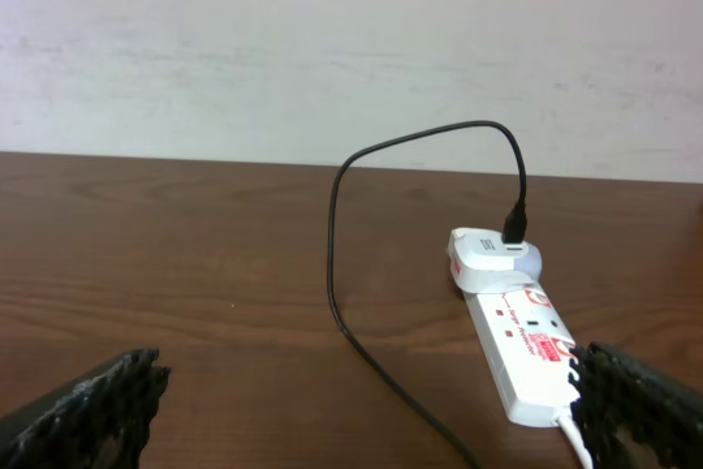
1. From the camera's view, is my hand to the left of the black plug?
yes
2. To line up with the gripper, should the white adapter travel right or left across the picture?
left
